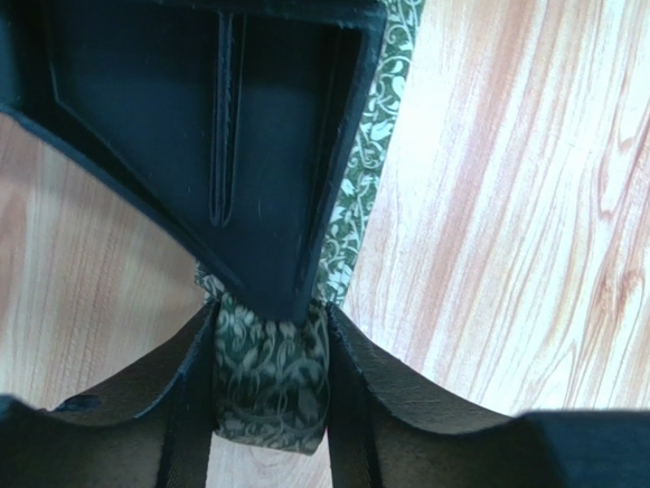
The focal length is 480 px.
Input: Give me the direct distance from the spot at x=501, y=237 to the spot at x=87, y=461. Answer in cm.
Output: 15.0 centimetres
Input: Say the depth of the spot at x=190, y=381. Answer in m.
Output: 0.089 metres
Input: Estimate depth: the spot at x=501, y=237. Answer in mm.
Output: 168 millimetres
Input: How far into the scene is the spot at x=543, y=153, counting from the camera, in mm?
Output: 169 millimetres
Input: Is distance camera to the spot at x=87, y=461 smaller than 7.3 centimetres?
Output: yes
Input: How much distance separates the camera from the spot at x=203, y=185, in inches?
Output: 3.8 inches
